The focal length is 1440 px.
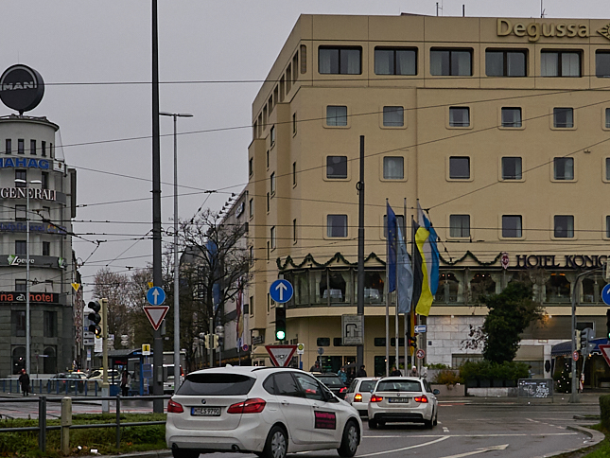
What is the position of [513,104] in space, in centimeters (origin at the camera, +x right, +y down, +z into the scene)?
(1151, -687, 7980)

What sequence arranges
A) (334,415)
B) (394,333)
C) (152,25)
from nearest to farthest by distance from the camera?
1. (334,415)
2. (152,25)
3. (394,333)

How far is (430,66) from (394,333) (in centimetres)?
1496

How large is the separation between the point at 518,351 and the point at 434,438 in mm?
39706

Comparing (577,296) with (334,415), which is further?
(577,296)

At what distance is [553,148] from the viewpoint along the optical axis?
3144 inches

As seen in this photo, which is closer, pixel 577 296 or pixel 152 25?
pixel 152 25

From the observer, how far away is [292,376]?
2275cm

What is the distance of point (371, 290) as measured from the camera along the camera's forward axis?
257 feet

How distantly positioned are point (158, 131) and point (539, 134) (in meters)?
52.6

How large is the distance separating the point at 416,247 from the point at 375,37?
31.4 metres

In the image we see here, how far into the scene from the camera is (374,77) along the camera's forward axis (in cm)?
7974

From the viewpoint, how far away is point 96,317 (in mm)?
40385

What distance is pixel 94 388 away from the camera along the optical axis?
185ft

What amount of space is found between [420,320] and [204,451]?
171 feet

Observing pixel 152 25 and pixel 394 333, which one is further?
pixel 394 333

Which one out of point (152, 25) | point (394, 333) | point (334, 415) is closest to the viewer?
point (334, 415)

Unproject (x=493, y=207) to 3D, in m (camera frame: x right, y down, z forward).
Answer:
(10.38, -1.17, 79.47)

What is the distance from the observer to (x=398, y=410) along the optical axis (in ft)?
120

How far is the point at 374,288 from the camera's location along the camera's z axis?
78601mm

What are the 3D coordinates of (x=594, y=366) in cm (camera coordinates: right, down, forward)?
(1488, 707, 7389)

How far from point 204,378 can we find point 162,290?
13.5 m

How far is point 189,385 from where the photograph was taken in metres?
21.5
